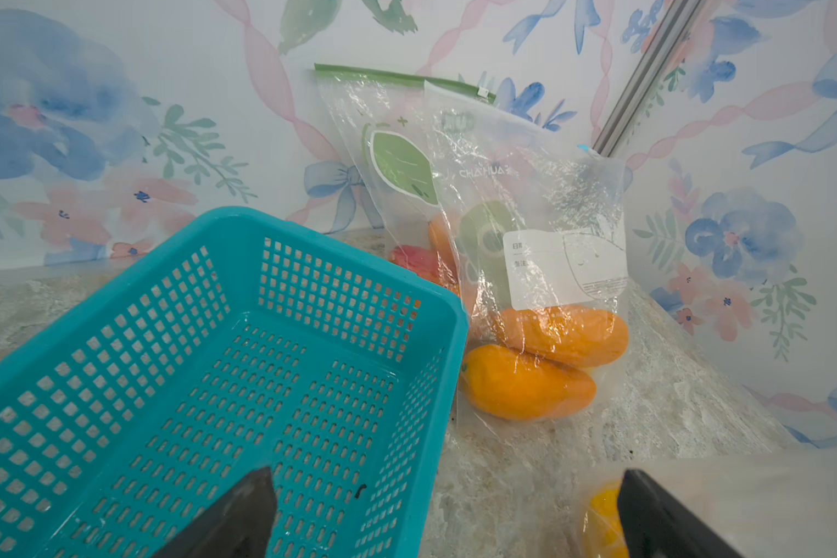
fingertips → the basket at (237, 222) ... 13 inches
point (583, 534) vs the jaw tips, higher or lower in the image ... lower
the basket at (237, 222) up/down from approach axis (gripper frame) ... down 1 inch
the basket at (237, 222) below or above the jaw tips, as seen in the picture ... above
